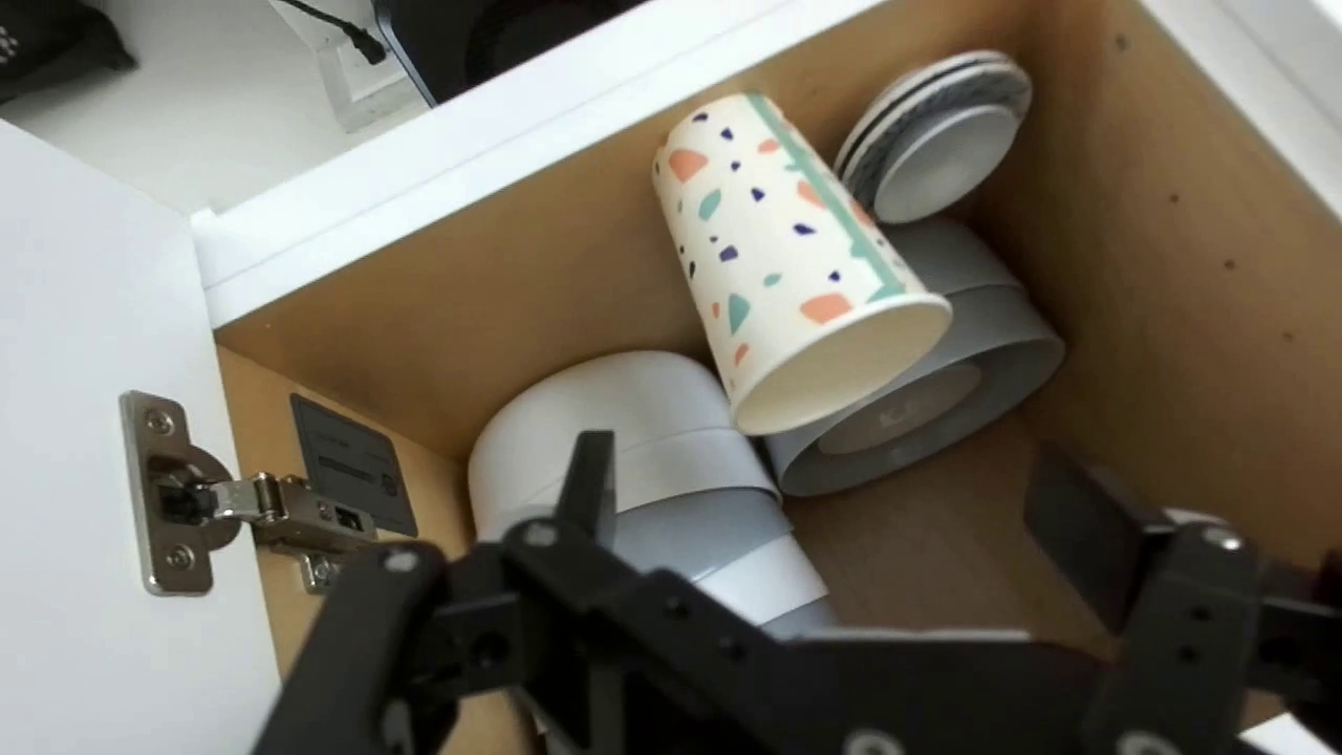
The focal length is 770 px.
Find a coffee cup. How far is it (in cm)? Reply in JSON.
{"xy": [793, 257], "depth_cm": 25.5}
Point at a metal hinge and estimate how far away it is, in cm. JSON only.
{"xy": [252, 502], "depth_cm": 25.2}
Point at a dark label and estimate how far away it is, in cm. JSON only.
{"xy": [354, 462], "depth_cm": 35.8}
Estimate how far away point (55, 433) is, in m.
0.206
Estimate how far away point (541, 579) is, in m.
0.105
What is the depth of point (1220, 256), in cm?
28.4
